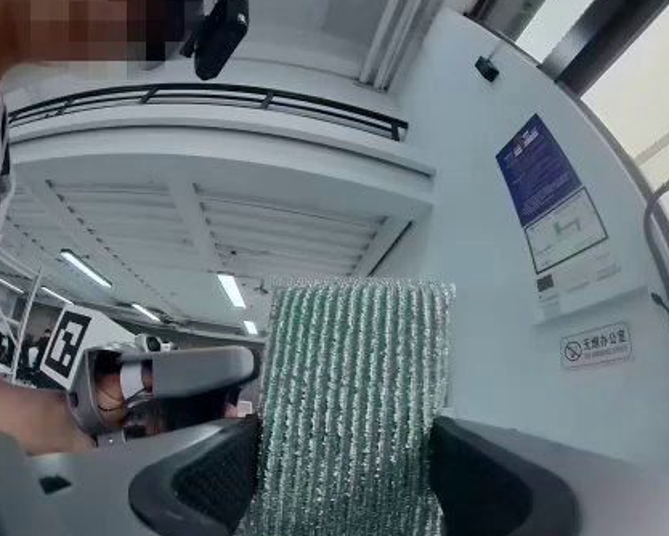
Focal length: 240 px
- the green ribbed scrubber at 355,419 further than 0.2 meters from cam
- Nope
- Roughly how far is the green ribbed scrubber at 355,419 from the spot at 331,246 in the actual scene (m)? Roughly is fine.
- 2.7 meters
- what is distance of the spot at 310,320 to the camera
Measure in m. Roughly is fine.
- 0.1 meters
- Range to the spot at 392,124 (m)? Roughly is fine.
- 2.4 meters
- The spot at 255,106 or the spot at 328,97, farther from camera?
- The spot at 328,97
- How much is the distance from the spot at 295,82 to the spot at 255,106 (m)? Roughly is fine.
- 1.0 meters
- Measure the straight-line distance from the spot at 310,320 to the spot at 392,124. Measure in m. Roughly is fine.
- 2.9 meters
